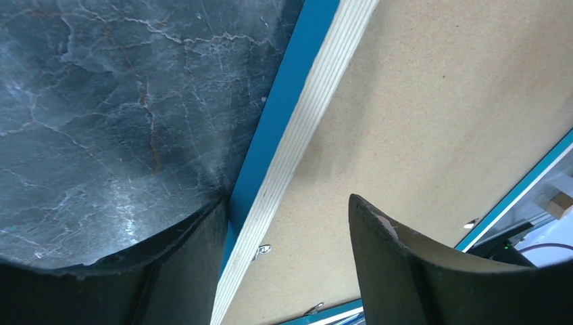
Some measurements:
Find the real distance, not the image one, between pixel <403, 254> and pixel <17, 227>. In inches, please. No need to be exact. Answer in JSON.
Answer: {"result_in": 5}
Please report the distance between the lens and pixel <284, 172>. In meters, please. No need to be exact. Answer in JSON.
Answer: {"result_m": 0.13}
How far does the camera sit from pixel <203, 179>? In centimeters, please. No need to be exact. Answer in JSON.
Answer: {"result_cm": 14}
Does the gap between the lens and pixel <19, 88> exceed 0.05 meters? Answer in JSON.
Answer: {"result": true}
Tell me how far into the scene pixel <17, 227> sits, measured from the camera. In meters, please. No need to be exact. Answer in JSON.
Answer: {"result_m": 0.11}
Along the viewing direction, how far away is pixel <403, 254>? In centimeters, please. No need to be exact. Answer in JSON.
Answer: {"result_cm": 7}
